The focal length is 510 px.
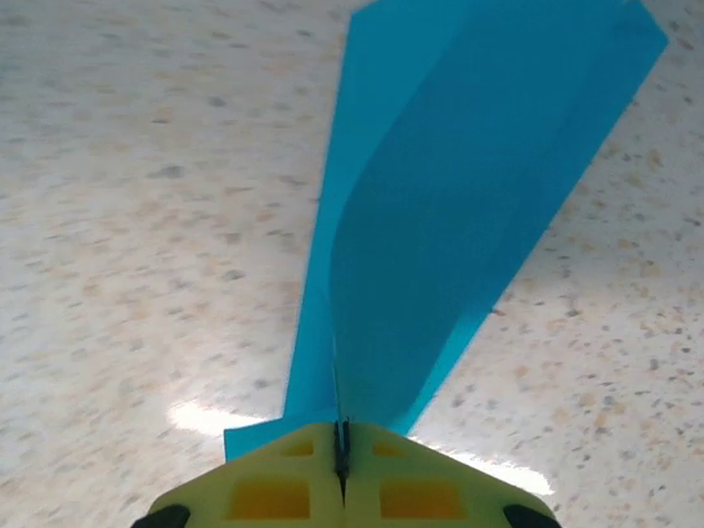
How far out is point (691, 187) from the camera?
0.442 ft

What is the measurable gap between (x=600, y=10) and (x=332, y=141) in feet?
0.254

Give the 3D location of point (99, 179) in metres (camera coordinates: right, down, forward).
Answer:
(-0.084, -0.028, 0.165)

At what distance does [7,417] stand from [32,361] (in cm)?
2.7

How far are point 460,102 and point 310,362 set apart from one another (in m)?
0.089

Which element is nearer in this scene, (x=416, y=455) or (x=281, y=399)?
(x=416, y=455)

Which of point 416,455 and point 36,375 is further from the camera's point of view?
point 36,375

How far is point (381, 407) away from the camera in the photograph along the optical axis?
15.5 centimetres

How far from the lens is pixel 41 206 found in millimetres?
170

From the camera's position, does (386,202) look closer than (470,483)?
No

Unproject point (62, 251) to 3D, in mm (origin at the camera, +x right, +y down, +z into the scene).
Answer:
(-101, -4, 171)

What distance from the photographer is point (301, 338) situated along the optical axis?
0.160 meters

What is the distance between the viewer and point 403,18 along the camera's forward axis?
0.454 ft

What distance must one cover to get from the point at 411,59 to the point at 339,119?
2.6 centimetres

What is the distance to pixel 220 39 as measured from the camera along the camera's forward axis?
0.495 feet

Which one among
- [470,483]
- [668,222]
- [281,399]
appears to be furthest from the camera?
[281,399]

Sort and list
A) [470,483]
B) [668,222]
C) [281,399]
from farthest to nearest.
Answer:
[281,399] > [668,222] > [470,483]

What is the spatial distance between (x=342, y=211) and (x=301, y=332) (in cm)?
4.1

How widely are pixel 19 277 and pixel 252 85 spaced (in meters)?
0.109

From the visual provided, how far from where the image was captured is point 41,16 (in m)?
0.160

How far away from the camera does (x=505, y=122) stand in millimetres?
137

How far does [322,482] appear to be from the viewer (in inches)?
2.72

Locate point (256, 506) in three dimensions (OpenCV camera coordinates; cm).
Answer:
(-1.4, 3.5, 7.1)
